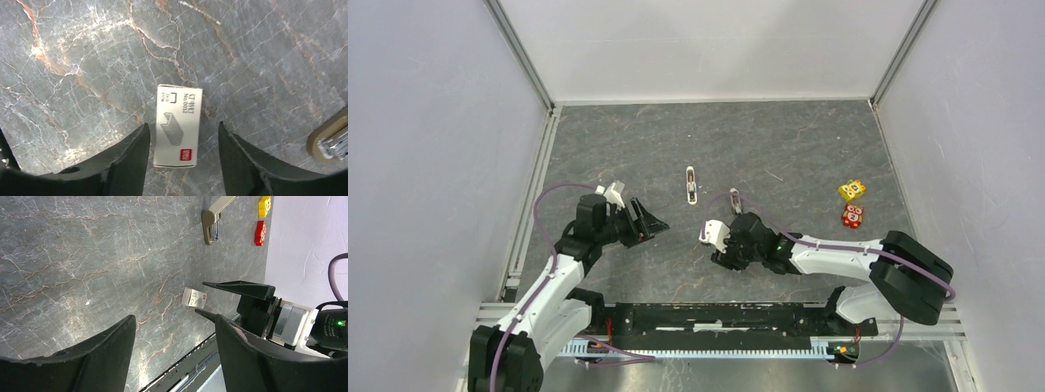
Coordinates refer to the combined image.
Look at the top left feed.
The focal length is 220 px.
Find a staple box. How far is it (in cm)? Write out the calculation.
Location: (178, 119)
Edge pixels: (175, 168), (180, 86)
Apparent size = sqrt((180 - 175)^2 + (168 - 86)^2) = 82 px
True size ≈ 6.0 cm
Depth = focal length * true size / apparent size = 220 * 6.0 / 82 = 16.1 cm
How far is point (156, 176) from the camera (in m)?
0.17
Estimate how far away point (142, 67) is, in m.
0.16
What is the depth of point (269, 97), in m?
0.17
